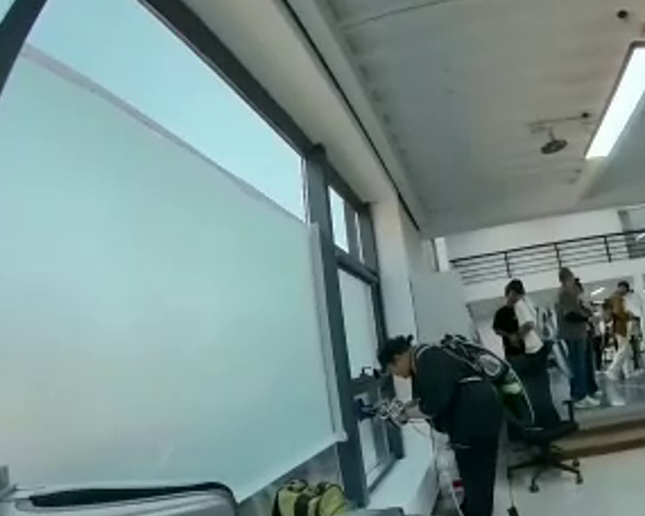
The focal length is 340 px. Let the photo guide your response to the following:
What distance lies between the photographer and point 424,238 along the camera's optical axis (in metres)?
3.985

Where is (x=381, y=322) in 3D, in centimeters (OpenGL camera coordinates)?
(46.1, -51.0, -268.5)

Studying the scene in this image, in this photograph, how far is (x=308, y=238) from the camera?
2.031m

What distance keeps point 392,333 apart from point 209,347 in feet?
5.850

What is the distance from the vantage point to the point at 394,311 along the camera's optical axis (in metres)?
2.677

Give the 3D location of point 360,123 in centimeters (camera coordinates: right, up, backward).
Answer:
(22.5, 88.8, -226.8)

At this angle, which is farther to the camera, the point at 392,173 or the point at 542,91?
the point at 392,173

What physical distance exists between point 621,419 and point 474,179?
2.836 meters

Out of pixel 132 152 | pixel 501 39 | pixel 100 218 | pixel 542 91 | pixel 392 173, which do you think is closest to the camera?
pixel 100 218

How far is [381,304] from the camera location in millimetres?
2743

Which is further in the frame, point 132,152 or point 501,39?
point 501,39

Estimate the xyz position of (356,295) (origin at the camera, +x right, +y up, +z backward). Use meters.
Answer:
(0.237, -0.263, -2.458)

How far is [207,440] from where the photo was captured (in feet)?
3.217

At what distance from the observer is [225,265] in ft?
4.389

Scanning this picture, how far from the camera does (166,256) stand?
1097mm

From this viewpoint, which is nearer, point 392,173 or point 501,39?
point 501,39

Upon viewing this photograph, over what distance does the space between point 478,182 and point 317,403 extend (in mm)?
2725

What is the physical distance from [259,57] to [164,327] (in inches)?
52.12

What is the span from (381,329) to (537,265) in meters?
3.425

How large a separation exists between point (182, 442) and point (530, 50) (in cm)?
255.1

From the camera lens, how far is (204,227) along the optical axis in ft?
4.244

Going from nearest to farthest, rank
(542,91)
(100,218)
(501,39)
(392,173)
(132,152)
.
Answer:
(100,218) → (132,152) → (501,39) → (542,91) → (392,173)

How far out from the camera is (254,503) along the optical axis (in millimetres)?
1106
